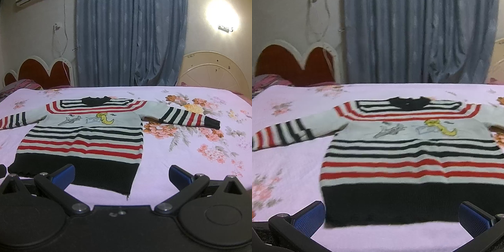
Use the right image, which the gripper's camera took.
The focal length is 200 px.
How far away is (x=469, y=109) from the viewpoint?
0.661 m

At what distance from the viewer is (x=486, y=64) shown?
1.685m

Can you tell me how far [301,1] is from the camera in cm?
167.3

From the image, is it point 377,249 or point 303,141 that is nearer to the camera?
point 377,249

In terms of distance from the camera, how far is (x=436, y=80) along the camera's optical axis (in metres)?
1.864

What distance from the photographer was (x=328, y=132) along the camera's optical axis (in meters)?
0.556

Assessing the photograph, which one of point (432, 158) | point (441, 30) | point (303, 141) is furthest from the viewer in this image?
point (441, 30)

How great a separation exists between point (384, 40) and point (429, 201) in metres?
1.716

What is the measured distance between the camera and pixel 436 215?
0.296m

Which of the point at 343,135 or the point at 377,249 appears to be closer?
the point at 377,249

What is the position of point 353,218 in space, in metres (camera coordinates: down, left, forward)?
(0.144, 0.041, 0.298)

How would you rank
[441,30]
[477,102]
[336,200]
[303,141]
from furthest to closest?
[441,30] > [477,102] > [303,141] > [336,200]

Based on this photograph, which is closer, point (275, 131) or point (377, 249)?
point (377, 249)

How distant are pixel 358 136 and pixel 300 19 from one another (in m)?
1.815

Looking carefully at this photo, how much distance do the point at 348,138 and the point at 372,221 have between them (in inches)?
10.46

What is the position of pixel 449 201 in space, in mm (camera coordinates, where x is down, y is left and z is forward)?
(127, -122, 319)

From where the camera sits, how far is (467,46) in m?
1.629

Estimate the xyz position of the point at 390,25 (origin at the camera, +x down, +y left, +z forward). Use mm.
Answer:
(-923, -96, 1716)

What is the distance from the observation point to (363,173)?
0.397 m

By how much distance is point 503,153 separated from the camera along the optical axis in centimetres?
42.6

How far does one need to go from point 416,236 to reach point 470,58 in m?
1.842

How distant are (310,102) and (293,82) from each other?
1.390m

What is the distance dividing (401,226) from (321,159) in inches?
9.64
